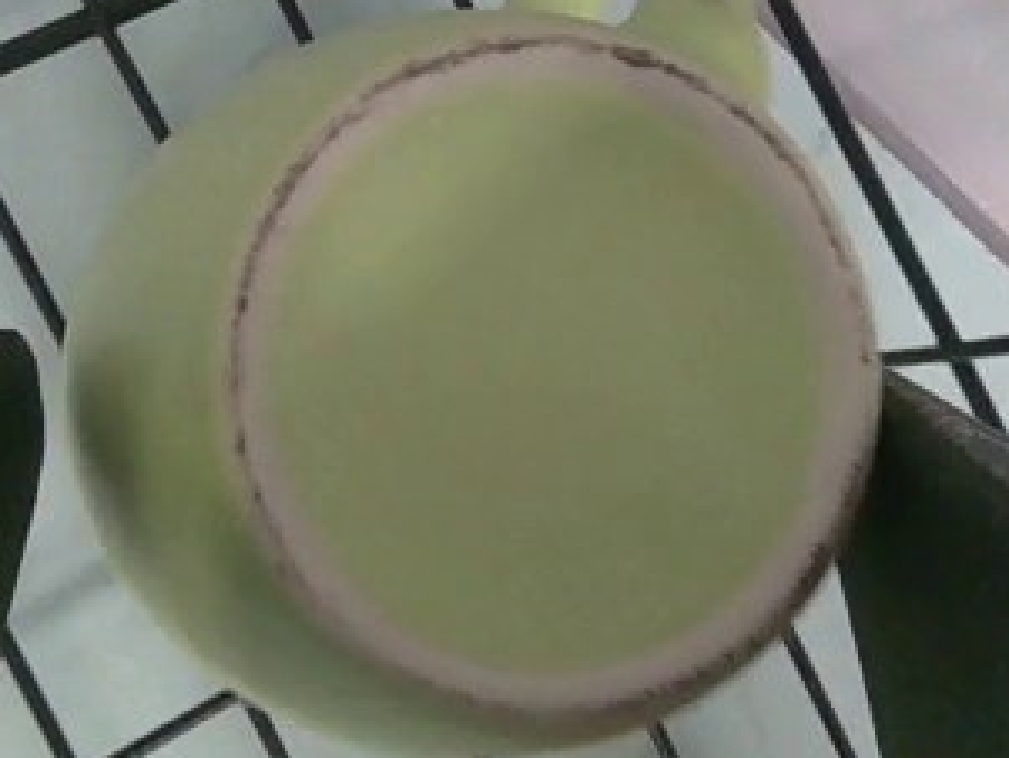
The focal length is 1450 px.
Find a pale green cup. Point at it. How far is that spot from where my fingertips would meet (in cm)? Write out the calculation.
Where the fingertips would meet: at (422, 403), depth ≈ 14.9 cm
Pale green cup: at (474, 367), depth ≈ 10.6 cm
Forward = object depth - fingertip depth = 10.6 - 14.9 = -4.3 cm
Right of the fingertips ≈ 0.4 cm
Down from the fingertips ≈ -0.8 cm
Total distance = √(forward² + right² + down²) = √((-4.3)² + 0.4² + (-0.8)²) = 4.4 cm
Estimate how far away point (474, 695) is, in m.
0.10
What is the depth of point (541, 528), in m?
0.11
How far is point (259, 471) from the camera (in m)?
0.10
